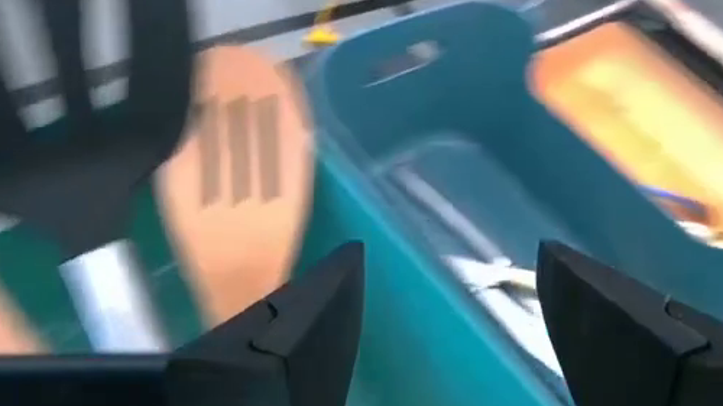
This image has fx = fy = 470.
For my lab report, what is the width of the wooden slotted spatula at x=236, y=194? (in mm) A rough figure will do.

Around 59 millimetres, I'd say.

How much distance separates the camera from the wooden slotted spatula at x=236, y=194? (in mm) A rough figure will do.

Its depth is about 187 millimetres.

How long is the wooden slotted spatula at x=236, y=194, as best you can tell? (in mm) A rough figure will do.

I'd put the wooden slotted spatula at x=236, y=194 at 100 millimetres.

